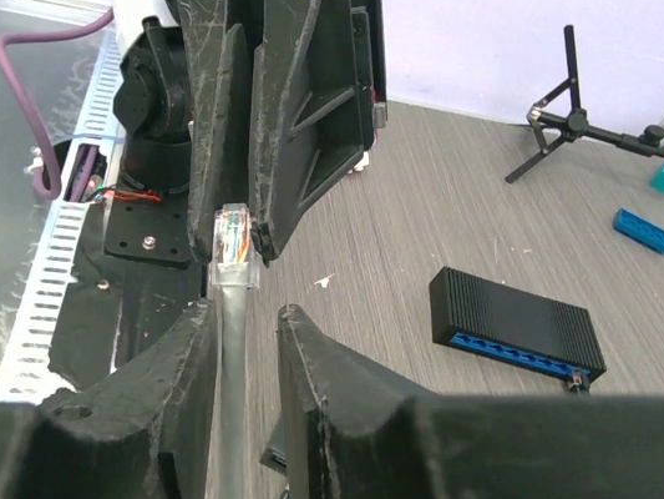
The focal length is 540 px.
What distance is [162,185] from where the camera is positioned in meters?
0.444

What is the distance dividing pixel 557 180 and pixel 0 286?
636 millimetres

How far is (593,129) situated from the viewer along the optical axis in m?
0.706

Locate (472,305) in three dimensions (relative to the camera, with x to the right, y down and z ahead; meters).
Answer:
(0.115, 0.046, 0.469)

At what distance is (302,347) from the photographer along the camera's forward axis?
0.347 ft

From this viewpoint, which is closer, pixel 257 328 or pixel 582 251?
pixel 257 328

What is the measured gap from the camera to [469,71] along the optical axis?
78.9cm

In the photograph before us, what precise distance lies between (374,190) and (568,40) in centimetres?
29.8

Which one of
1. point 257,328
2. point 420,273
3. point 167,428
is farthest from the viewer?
point 420,273

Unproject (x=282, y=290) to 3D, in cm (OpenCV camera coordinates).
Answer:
(-4.2, 3.3, 44.4)

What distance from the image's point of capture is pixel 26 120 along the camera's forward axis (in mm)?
463

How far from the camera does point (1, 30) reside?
54.8cm

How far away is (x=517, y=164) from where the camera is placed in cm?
70.8

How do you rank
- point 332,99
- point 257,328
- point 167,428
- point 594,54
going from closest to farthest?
1. point 167,428
2. point 332,99
3. point 257,328
4. point 594,54

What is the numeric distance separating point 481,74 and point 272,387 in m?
0.595

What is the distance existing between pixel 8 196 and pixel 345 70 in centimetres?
34.4

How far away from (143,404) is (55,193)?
409 mm

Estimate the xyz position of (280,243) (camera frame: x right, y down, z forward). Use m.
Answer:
(-0.014, -0.002, 0.148)

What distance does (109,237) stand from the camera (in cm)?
40.7

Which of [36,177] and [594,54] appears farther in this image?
[594,54]

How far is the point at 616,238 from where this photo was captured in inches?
26.08

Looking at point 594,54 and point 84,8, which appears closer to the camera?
point 84,8

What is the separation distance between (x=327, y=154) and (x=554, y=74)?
0.723 meters
